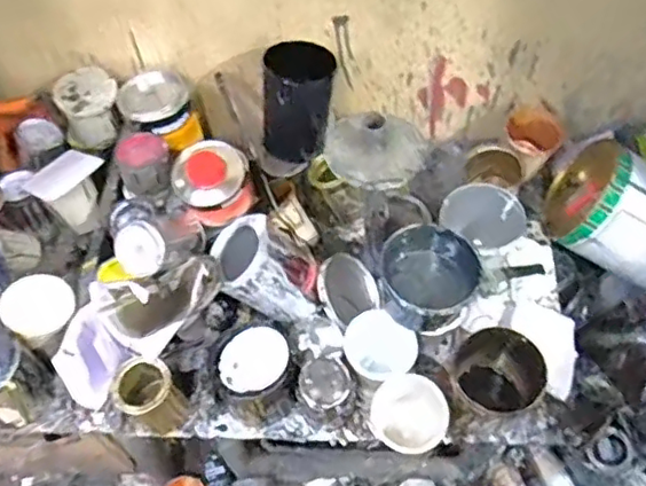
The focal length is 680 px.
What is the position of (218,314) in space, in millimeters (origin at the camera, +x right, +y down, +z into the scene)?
(-143, 97, 922)

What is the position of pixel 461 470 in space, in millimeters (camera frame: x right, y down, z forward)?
(272, 448, 1337)

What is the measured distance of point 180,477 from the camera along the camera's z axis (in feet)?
4.75

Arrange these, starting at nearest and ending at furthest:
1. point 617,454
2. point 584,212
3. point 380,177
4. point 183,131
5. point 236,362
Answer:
point 380,177 → point 236,362 → point 584,212 → point 183,131 → point 617,454

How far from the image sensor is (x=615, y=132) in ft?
3.70

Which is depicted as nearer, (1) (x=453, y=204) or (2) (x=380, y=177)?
(2) (x=380, y=177)

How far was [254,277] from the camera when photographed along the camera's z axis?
87.0 centimetres

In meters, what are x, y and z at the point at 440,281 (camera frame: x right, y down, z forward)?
(0.150, 0.049, 0.868)

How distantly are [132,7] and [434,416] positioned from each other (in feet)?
2.34

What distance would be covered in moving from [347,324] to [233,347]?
0.17 meters

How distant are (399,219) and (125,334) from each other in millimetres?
456

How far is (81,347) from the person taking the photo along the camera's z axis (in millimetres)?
891

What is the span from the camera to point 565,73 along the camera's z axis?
1.05 metres

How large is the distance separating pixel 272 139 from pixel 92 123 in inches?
11.42

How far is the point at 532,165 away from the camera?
1.06 metres

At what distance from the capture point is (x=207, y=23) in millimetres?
998

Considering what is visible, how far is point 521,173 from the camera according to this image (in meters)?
1.06

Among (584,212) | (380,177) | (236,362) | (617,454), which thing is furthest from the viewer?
(617,454)

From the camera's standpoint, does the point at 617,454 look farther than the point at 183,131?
Yes

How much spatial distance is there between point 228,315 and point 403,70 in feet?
1.52

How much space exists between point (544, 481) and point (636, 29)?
831 mm

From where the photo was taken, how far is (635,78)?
106.6 centimetres
